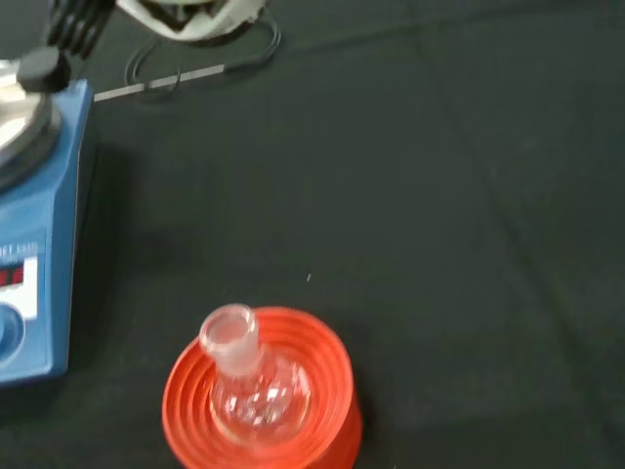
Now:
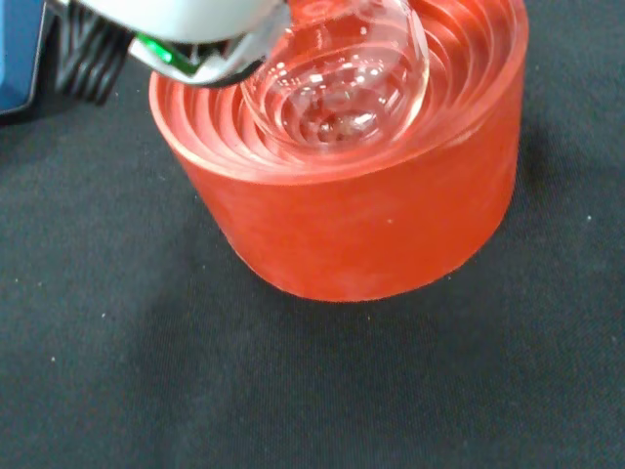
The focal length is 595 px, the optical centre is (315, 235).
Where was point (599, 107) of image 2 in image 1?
[404, 391]
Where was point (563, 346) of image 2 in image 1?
out of view
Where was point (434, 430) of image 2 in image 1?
out of view
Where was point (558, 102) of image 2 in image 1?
[383, 385]
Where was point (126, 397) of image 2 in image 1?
out of view
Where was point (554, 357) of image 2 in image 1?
out of view
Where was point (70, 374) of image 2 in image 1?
out of view
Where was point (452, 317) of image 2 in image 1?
out of view
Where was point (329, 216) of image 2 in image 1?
out of view
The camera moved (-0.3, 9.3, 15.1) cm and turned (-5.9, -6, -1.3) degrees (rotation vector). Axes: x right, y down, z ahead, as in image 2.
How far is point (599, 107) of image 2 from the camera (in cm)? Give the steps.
Same point in image 1: (404, 391)
Lens distortion: small
With the camera's turn undone = (404, 391) rotated by (5.9, 6, 1.3) degrees = (463, 332)
Disparity in y = 332 - 107 = 225 px
Pixels from centre = 332 - 235 = 97 px
Depth = (focal length · move down - pixels from centre · move ahead) / disparity = (595 · 9.3 - 97 · 15.1) / 225 = (5533.5 - 1464.7) / 225 = 4068.8 / 225 = 18.1 cm
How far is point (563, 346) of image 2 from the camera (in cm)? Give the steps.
Same point in image 1: out of view, so can't triangulate
Depth ≈ 14.2 cm
